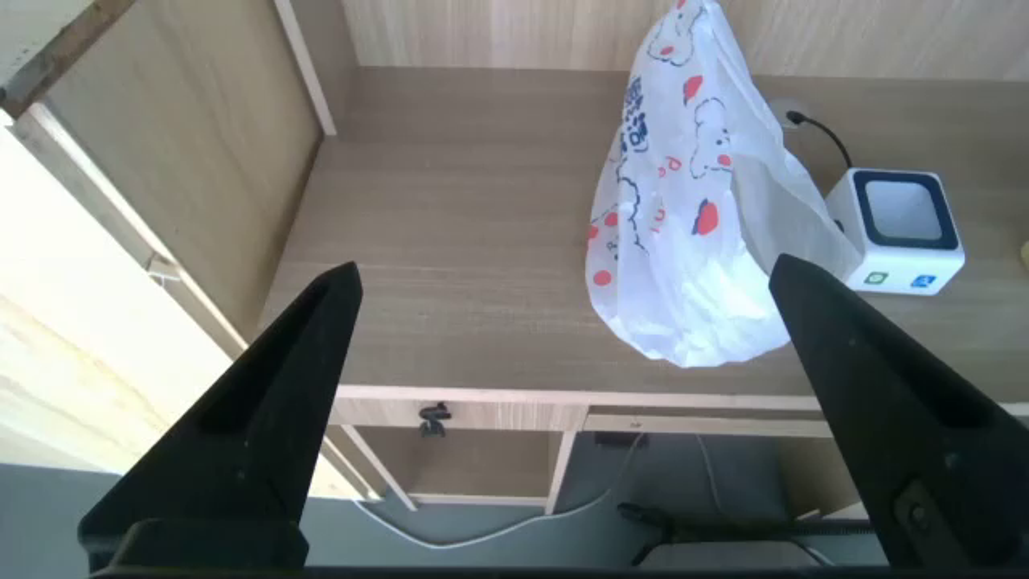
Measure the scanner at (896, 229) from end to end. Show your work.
Real size ≈ 12.7 cm
Endpoints: (881, 171), (913, 295)
Size in pixels = √((913 − 881)² + (295 − 171)²) = 128 px
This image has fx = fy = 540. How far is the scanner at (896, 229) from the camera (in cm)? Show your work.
Depth = focal length × real size ÷ size in pixels = 540 × 12.7 ÷ 128 = 53.6 cm
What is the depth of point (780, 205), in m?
0.537
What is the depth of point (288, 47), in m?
0.560
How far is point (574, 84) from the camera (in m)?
0.714
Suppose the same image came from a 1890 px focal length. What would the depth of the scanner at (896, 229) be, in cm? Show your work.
Depth = focal length × real size ÷ size in pixels = 1890 × 12.7 ÷ 128 = 187.5 cm
